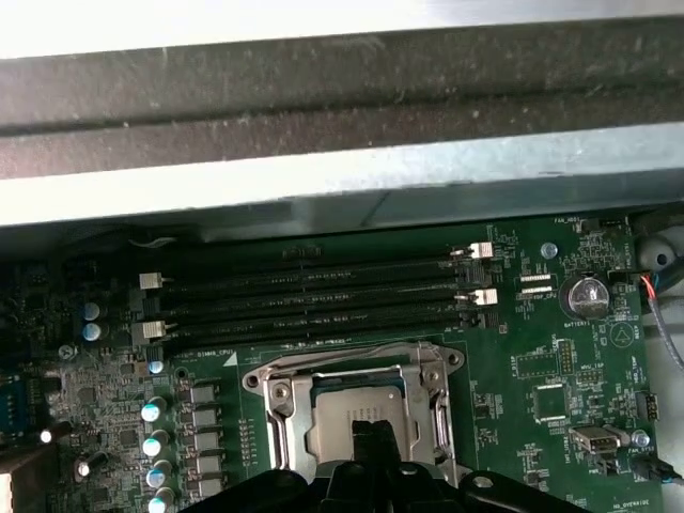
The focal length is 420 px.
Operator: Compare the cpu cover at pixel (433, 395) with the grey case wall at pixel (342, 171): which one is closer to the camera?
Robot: grey case wall
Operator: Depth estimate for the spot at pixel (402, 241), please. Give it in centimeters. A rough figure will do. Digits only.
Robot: 20
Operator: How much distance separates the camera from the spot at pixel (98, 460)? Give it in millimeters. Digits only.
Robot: 185
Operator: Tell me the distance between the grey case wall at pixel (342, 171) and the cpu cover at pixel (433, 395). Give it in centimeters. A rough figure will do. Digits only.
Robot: 17
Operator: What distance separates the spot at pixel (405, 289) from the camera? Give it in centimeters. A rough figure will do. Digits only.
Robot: 20
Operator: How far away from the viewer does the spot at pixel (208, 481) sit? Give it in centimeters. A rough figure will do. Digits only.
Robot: 18
